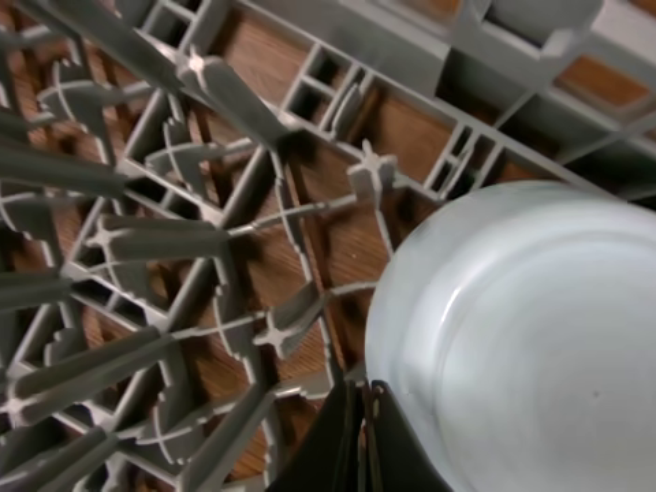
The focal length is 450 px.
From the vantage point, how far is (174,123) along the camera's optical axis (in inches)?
7.82

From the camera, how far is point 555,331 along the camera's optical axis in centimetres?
10.1

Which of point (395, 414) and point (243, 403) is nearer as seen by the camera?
point (395, 414)

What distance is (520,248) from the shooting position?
10.2cm

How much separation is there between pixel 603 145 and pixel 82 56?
8.71 inches

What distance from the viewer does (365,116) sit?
7.94 inches

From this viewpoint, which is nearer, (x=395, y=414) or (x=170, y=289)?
(x=395, y=414)

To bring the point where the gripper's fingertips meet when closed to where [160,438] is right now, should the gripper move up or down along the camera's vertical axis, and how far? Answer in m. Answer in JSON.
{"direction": "down", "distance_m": 0.047}

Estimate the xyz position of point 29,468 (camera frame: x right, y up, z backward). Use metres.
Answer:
(-0.133, -0.100, -0.209)

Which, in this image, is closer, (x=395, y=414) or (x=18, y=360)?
(x=395, y=414)

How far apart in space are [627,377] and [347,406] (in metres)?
0.071

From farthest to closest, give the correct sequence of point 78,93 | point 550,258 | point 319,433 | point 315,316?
point 78,93 > point 315,316 > point 550,258 > point 319,433

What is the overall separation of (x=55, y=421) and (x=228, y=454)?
113mm

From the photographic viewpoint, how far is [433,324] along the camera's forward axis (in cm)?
10.8

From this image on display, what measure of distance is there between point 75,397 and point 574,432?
0.147m

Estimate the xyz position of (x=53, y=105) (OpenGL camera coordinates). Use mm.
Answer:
(-122, 63, -209)

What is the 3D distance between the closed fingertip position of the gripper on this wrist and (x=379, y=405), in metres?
0.017

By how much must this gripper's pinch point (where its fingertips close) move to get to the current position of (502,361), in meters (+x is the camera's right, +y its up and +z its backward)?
(0.035, 0.006, -0.009)

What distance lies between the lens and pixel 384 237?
193 mm

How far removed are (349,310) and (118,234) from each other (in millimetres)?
104

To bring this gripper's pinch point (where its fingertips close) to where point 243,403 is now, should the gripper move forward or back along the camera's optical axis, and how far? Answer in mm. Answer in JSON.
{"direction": "forward", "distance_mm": 88}

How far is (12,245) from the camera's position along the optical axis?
0.740 ft

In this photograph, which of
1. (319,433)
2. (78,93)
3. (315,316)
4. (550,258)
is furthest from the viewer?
(78,93)

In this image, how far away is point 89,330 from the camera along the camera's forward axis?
0.216 metres

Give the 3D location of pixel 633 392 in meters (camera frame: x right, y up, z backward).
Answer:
(0.073, -0.035, -0.099)

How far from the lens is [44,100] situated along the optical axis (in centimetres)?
20.9

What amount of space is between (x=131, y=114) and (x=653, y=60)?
8.04 inches
